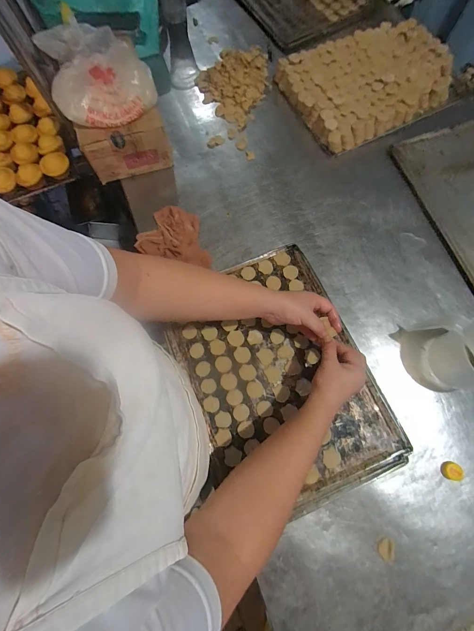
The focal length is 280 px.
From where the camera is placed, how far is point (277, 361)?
552 mm

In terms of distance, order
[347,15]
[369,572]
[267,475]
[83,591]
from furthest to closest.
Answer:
[347,15] > [369,572] > [267,475] > [83,591]

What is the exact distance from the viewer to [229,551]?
302 mm

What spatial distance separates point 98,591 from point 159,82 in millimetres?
1082

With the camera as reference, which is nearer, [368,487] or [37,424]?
[37,424]

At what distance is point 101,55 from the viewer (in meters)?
0.594

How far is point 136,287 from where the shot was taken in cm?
38.1

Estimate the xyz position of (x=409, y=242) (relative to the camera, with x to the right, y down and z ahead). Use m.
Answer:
(0.407, -0.173, 0.658)

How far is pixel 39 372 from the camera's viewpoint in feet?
0.612

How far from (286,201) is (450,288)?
1.401 ft

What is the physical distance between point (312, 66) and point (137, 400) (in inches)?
37.68

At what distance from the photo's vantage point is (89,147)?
1.992 feet

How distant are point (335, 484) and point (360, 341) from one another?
0.270 m

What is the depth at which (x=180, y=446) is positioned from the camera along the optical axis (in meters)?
0.318

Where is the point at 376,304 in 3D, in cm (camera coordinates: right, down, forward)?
(30.8, -2.3, 61.6)

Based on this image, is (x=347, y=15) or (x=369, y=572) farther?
(x=347, y=15)

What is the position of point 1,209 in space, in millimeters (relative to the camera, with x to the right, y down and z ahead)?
(-178, -80, 212)

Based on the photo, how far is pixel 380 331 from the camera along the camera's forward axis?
595 millimetres

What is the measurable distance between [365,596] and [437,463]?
253 millimetres

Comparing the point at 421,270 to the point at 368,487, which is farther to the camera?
the point at 421,270

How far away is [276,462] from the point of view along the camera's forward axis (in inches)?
14.58

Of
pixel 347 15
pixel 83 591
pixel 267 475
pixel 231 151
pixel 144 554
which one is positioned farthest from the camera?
pixel 347 15

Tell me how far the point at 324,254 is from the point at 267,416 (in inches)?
15.19
